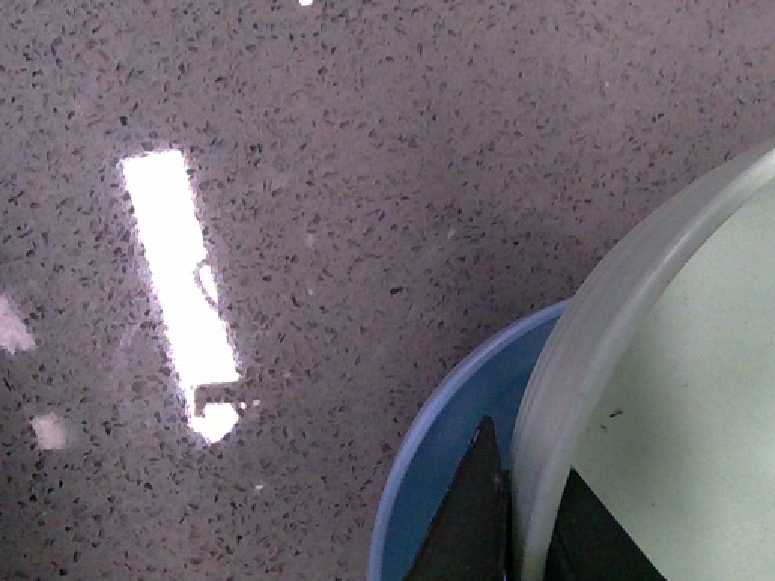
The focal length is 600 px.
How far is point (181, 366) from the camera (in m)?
0.171
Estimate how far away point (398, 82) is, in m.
0.182
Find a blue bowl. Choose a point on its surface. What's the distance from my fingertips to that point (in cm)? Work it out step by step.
Where the fingertips would meet: pixel (488, 434), depth ≈ 10.0 cm
Blue bowl: pixel (479, 375), depth ≈ 13.6 cm
Ahead = object depth - fingertip depth = 13.6 - 10.0 = 3.6 cm
Right of the fingertips ≈ 0.1 cm
Down from the fingertips ≈ -0.5 cm
Straight-line distance = sqrt(ahead^2 + right^2 + down^2) = sqrt(3.6^2 + 0.1^2 + (-0.5)^2) = 3.6 cm
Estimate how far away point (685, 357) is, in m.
0.124
